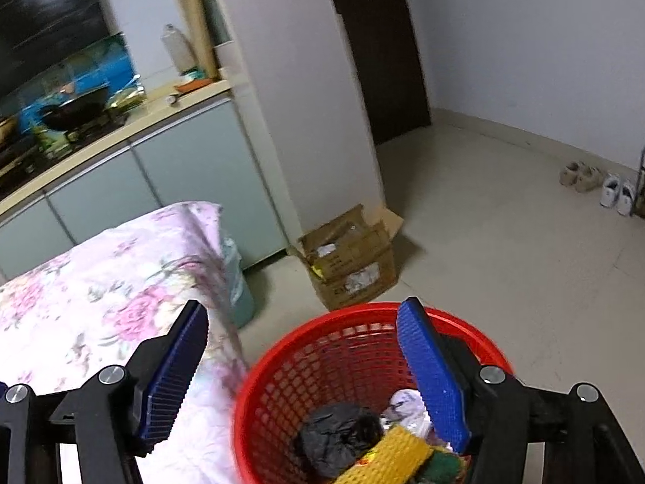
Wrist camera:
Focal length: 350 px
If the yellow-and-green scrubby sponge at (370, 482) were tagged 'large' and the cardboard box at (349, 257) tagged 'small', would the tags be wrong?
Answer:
Yes.
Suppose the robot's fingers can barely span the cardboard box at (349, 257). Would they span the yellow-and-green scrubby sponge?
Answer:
Yes.
